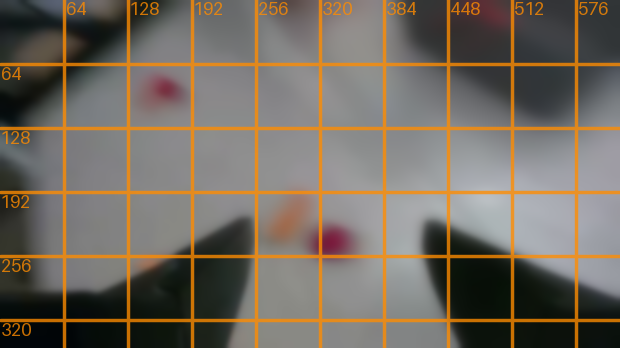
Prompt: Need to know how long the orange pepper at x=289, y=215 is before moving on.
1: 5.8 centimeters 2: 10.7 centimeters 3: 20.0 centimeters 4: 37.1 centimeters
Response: 1

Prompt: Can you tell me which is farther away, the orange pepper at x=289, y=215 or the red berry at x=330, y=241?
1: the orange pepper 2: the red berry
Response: 1

